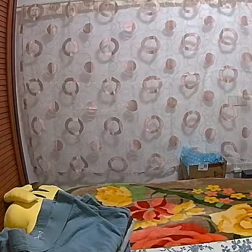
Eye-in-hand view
[INFO] the surface at (23, 49) z distance from camera: 7.2ft
[INFO] nearer the camera, the surface at (202, 207) or the surface at (54, 52): The surface at (202, 207)
[INFO] the surface at (54, 52) / the surface at (140, 97) distance: 2.6ft
[INFO] Distance (the surface at (202, 43), the surface at (103, 126)): 3.3ft
[INFO] lens-to-surface at (202, 43) distance: 6.7ft
[INFO] the surface at (103, 126) depth (from camera): 7.3ft
[INFO] viewer distance to the surface at (110, 161): 7.4ft
[INFO] line length the surface at (202, 207) to the surface at (23, 49): 6.2ft
